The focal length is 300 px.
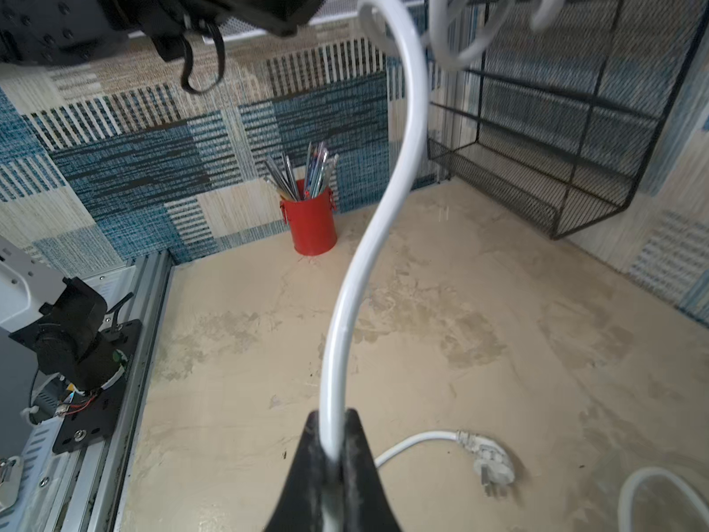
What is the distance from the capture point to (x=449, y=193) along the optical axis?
723mm

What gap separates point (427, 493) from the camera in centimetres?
30.0

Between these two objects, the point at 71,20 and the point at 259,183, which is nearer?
the point at 71,20

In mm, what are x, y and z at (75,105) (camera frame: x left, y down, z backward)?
(498, -266, -490)

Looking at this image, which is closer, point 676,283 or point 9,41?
point 9,41

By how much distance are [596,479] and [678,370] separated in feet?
0.564

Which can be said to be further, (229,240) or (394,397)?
(229,240)

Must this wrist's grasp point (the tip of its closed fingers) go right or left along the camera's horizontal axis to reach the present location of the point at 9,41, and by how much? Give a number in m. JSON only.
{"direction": "left", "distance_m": 0.246}

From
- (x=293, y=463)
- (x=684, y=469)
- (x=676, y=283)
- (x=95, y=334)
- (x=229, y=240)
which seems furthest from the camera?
(x=229, y=240)

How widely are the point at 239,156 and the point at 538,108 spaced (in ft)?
1.884

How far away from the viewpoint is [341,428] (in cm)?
8.2

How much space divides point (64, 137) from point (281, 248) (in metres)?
0.440

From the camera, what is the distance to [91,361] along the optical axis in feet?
1.252

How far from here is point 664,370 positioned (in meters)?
0.369

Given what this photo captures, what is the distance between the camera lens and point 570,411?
1.131 feet

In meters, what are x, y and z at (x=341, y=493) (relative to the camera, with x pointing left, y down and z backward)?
(0.004, 0.052, -0.074)

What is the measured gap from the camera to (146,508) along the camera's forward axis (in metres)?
0.306

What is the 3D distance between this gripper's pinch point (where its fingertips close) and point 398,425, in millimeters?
286

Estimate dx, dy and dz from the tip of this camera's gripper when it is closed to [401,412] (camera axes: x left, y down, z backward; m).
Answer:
(-0.061, 0.110, -0.264)

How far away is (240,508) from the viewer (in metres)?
0.300

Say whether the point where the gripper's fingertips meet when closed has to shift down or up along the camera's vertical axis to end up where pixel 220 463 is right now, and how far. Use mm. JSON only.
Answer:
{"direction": "down", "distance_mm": 161}

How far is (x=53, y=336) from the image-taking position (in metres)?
0.328

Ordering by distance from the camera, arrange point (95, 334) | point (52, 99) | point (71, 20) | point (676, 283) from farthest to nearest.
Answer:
point (52, 99) → point (676, 283) → point (95, 334) → point (71, 20)

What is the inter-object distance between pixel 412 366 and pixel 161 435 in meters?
0.330

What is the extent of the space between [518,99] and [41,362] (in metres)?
0.824

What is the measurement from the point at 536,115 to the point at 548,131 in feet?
0.119

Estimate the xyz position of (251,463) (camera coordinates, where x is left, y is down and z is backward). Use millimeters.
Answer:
(118, 207, -330)
